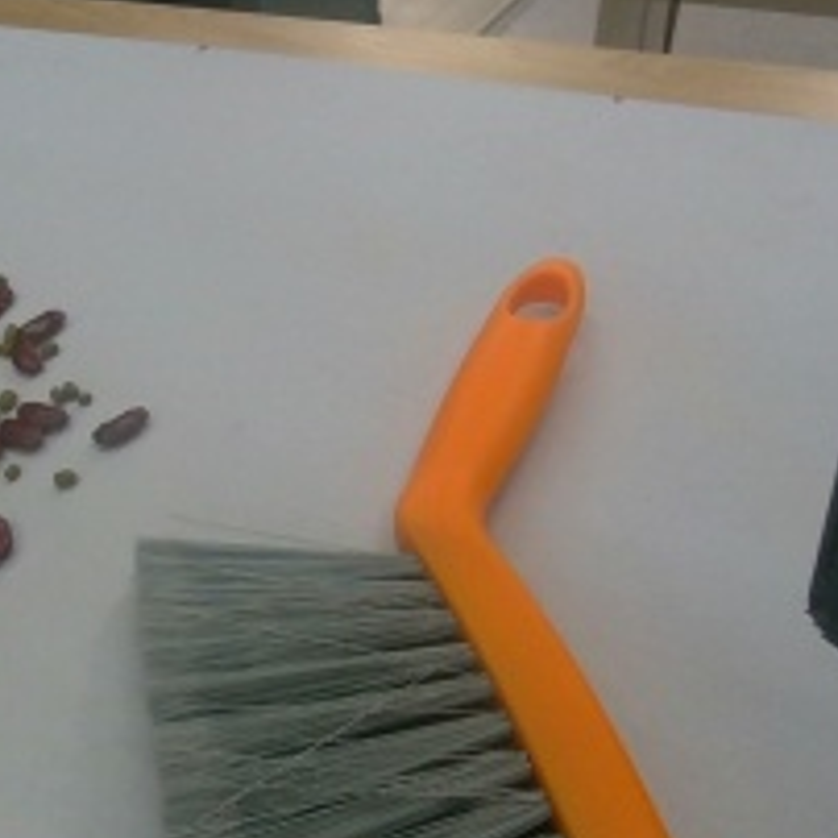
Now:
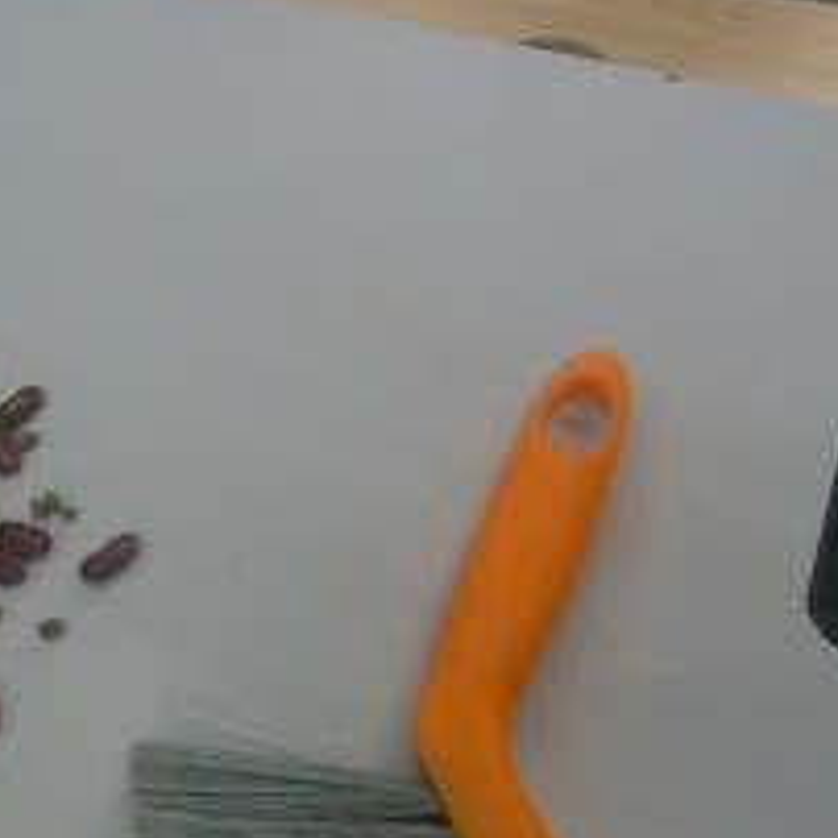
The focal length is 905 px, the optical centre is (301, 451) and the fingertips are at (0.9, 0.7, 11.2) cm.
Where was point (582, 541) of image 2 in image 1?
[548, 385]
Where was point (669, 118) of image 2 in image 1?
[618, 126]
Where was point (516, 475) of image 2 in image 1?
[486, 336]
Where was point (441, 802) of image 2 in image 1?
[424, 562]
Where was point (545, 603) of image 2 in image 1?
[516, 425]
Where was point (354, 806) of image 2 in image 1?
[344, 576]
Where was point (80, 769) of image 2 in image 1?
[90, 582]
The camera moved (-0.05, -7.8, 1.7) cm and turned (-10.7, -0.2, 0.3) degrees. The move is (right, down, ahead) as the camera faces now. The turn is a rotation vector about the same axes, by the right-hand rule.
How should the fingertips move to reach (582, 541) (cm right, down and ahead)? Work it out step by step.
Match in image 1: (548, 385)
Lens distortion: small
With the camera's turn undone = (548, 385) rotated by (10.7, 0.2, -0.3) degrees = (559, 209)
Shift in y = 209 - 541 = -332 px
Pixels from centre = 209 - 451 = -242 px
Depth = (focal length × move down - pixels from centre × move ahead) / shift = (905 × (-7.8) - (-242) × 1.7) / (-332) = (-7059 - (-411.4)) / (-332) = -6647.6 / (-332) = 20.0 cm
Right of the camera = (x - centre x) × depth / focal length = (582 - 301) × 20.0 / 905 = 6.2 cm
Down from the camera = (y - centre y) × depth / focal length = (541 - 451) × 20.0 / 905 = 2.0 cm
Offset = (right, down, depth) - fingertips = (6.2, 2.0, 20.0) - (0.9, 0.7, 11.2) = (5.3, 1.3, 8.8) cm
Would the fingertips close on that exact spot? no
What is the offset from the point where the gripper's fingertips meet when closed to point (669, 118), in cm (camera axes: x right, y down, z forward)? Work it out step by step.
Match in image 1: (618, 126)
Lens distortion: small
With the camera's turn undone = (618, 126) rotated by (10.7, 0.2, -0.3) degrees = (649, -84)
Shift in y = -84 - 118 = -202 px
Pixels from centre = -84 - 451 = -535 px
Depth = (focal length × move down - pixels from centre × move ahead) / shift = (905 × (-7.8) - (-535) × 1.7) / (-202) = (-7059 - (-909.5)) / (-202) = -6149.5 / (-202) = 30.4 cm
Right of the camera ≈ 12.5 cm
Down from the camera ≈ -11.3 cm
Offset = (right, down, depth) - fingertips = (12.5, -11.3, 30.4) - (0.9, 0.7, 11.2) = (11.6, -12.0, 19.2) cm
Would the fingertips close on that exact spot? no
